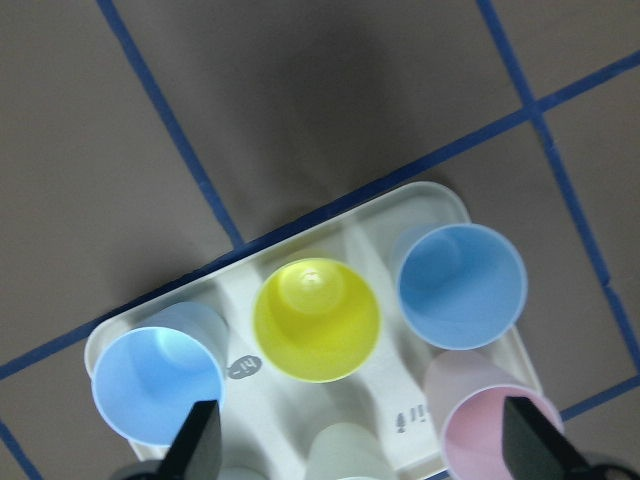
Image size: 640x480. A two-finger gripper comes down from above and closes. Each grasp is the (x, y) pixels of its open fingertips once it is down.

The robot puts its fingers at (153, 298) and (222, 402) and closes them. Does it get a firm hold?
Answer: Yes

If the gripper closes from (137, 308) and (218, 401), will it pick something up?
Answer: Yes

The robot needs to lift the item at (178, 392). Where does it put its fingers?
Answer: [[136, 304], [236, 376]]

